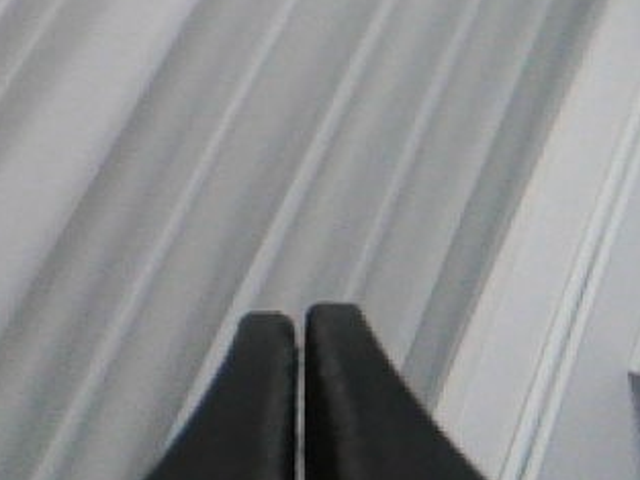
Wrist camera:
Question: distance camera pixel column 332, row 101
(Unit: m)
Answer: about 1.134 meters

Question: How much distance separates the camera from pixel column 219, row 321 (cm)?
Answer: about 106.0 centimeters

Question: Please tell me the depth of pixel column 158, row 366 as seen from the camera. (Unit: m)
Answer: about 1.021 meters

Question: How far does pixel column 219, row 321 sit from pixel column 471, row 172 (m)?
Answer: about 0.422 meters

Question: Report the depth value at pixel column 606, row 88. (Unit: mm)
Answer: about 1537 millimeters

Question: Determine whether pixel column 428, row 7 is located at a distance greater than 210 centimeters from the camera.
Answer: no

